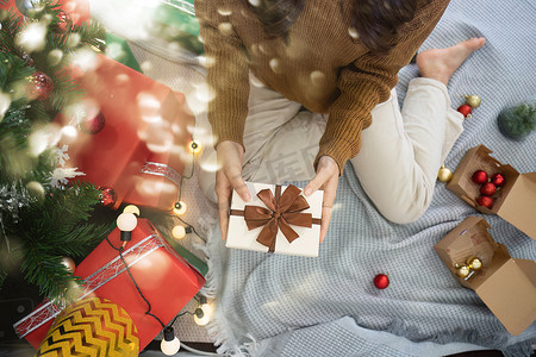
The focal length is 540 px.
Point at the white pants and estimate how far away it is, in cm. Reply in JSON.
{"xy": [378, 160], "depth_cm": 121.7}
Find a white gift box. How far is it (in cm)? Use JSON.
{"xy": [281, 239], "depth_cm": 99.4}
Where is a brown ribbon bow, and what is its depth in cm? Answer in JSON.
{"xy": [278, 214], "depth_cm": 98.8}
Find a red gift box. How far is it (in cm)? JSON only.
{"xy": [120, 288], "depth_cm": 111.5}
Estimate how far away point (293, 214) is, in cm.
99.2
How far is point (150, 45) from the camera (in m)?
1.49
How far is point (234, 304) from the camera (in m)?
1.29
